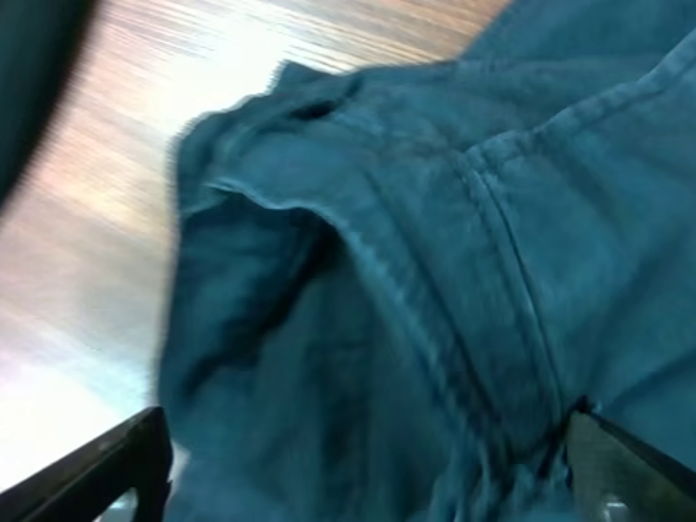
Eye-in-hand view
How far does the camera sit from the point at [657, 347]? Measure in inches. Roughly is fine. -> 7 in.
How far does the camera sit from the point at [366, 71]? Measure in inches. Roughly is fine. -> 9 in.
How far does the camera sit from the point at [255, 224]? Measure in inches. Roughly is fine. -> 8 in.
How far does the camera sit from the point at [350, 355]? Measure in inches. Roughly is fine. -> 8 in.
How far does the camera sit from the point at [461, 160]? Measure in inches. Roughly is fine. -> 7 in.
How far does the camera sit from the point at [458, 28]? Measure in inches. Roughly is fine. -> 9 in.
